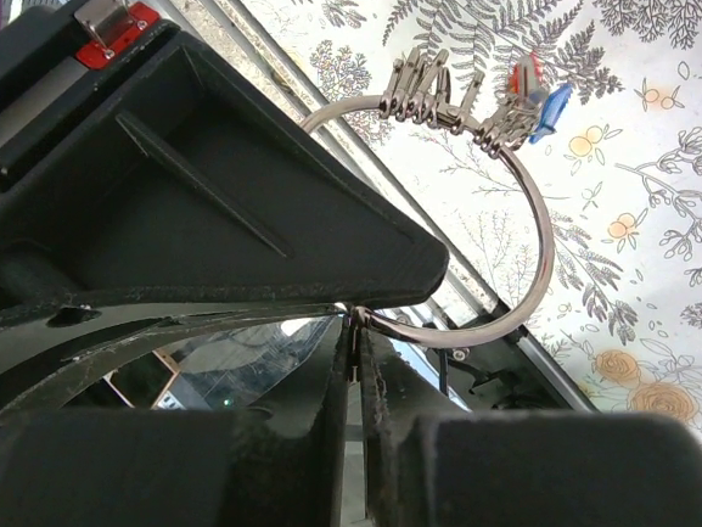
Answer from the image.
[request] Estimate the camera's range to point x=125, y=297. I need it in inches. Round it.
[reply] 4 inches
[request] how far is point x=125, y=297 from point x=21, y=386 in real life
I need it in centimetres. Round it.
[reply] 5 centimetres
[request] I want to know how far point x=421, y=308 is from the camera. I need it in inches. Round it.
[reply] 15 inches
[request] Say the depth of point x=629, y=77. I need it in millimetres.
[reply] 254 millimetres
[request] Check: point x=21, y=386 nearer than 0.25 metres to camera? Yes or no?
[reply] yes
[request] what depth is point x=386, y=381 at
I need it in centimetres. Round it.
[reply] 9 centimetres
